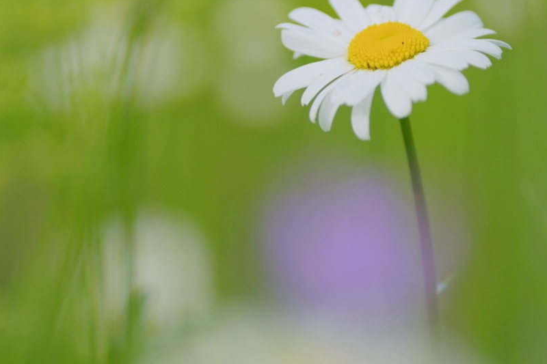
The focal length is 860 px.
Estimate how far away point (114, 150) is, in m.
0.207
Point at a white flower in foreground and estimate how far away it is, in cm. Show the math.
Location: (382, 53)
Edge pixels: (275, 83), (494, 33)
Apparent span = √((494 − 275)² + (83 − 33)²) = 225 px
True span ≈ 4.4 cm
Distance = focal length × true span / apparent span = 860 × 4.4 / 225 = 16.8 cm
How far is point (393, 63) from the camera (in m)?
0.164
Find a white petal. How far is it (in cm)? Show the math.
Location: (303, 75)
Edge pixels: (273, 90), (345, 58)
Apparent span = √((345 − 273)² + (90 − 58)²) = 79 px
True span ≈ 1.6 cm
Distance = focal length × true span / apparent span = 860 × 1.6 / 79 = 17.4 cm
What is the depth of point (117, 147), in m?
0.208
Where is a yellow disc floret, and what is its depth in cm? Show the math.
Location: (385, 46)
Edge pixels: (347, 53), (429, 39)
Apparent span = √((429 − 347)² + (53 − 39)²) = 83 px
True span ≈ 1.6 cm
Distance = focal length × true span / apparent span = 860 × 1.6 / 83 = 16.6 cm
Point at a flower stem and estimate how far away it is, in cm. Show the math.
Location: (422, 230)
Edge pixels: (407, 118), (436, 339)
Apparent span = √((436 − 407)² + (339 − 118)²) = 223 px
True span ≈ 3.8 cm
Distance = focal length × true span / apparent span = 860 × 3.8 / 223 = 14.7 cm
